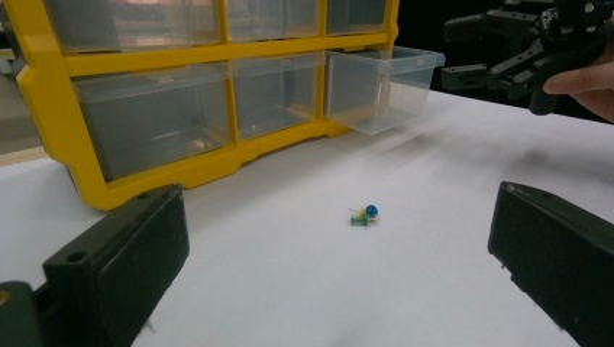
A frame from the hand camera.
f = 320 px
As for the surface at (84,185) and the surface at (608,133), the farther away is the surface at (608,133).
Measured in 3D, the distance from the surface at (220,22) to the surface at (333,161) is 0.175 m.
Relative to the camera, the surface at (438,116) sits at a depth of 0.493 m.
Between the surface at (438,116) and the surface at (516,73), the distance is 0.200 m.
Measured in 3D, the distance from the surface at (608,133) to the surface at (183,318) is 0.580 m.
The surface at (220,22) appears at a camera distance of 0.264 m.
